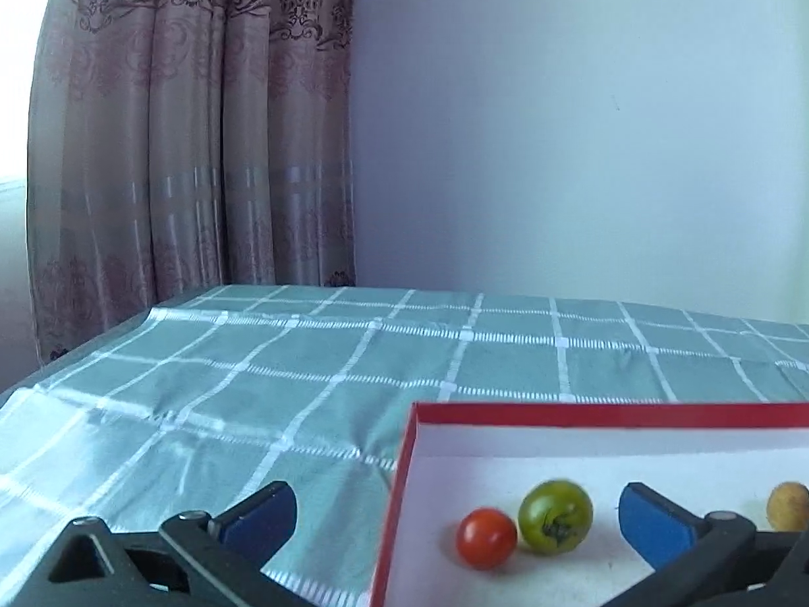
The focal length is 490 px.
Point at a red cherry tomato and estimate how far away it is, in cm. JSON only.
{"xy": [489, 530], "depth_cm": 20.3}
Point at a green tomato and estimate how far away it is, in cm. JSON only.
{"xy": [555, 519], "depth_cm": 20.5}
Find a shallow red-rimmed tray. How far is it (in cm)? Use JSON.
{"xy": [466, 456], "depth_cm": 29.0}
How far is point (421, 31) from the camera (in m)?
1.04
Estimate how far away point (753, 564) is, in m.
0.08
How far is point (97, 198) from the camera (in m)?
0.67
